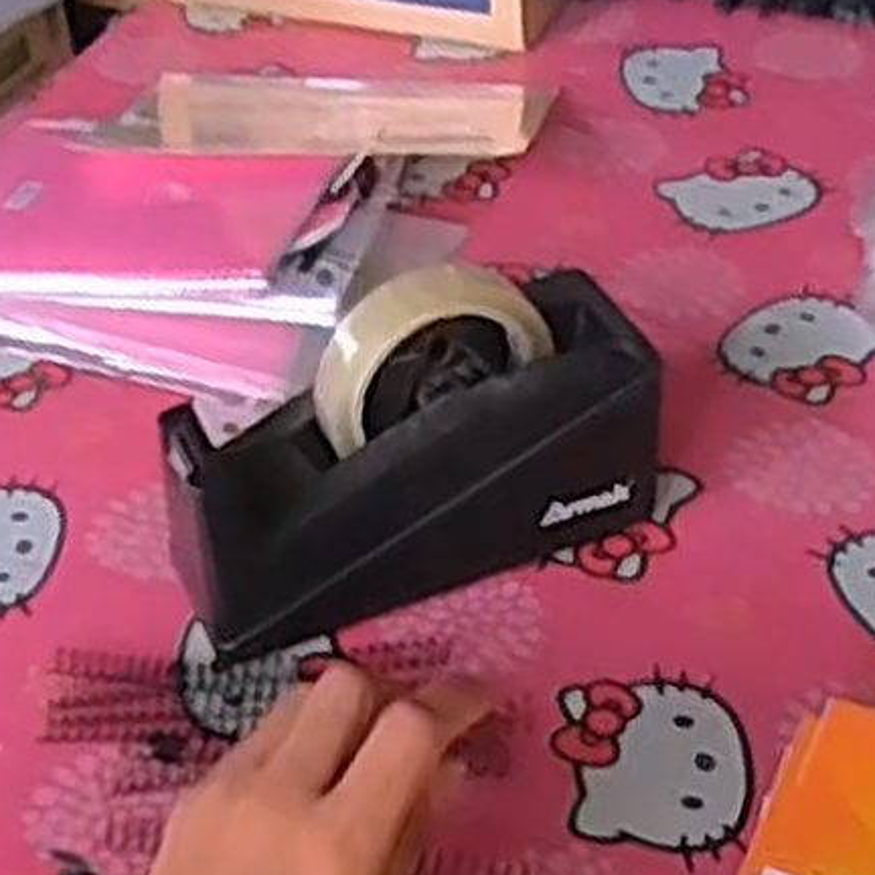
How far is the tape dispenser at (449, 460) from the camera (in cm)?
64.3
